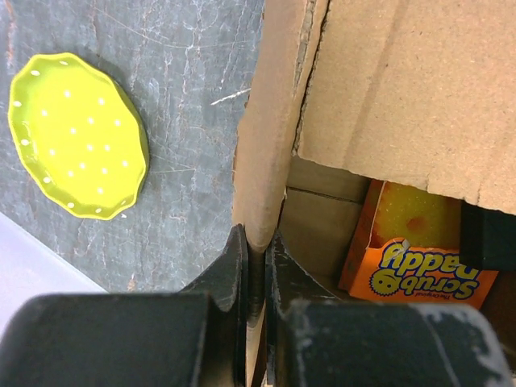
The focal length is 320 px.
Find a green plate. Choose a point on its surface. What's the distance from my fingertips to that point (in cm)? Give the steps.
Where the fingertips would meet: at (259, 234), depth ≈ 14.9 cm
Green plate: at (77, 131), depth ≈ 37.7 cm
Ahead = object depth - fingertip depth = 37.7 - 14.9 = 22.8 cm
Right of the fingertips ≈ -22.1 cm
Down from the fingertips ≈ -9.6 cm
Total distance = √(ahead² + right² + down²) = √(22.8² + (-22.1)² + (-9.6)²) = 33.2 cm
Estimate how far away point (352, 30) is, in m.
0.095
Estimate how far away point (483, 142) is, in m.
0.101
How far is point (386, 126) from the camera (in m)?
0.104
